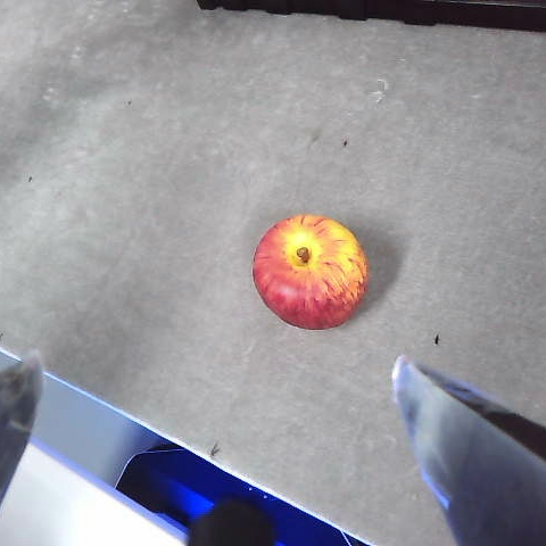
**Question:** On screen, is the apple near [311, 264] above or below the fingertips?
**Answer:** The apple near [311, 264] appears above the fingertips in the camera image.

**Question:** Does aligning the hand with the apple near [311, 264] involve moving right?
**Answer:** Yes.

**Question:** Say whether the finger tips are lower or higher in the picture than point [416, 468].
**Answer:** The finger tips are higher in the picture.

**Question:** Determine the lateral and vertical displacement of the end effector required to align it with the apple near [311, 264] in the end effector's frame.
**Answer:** Go 0.053 meters right and 0.035 meters down.

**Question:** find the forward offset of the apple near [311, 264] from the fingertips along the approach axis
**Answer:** Around 0.173 meters forward.

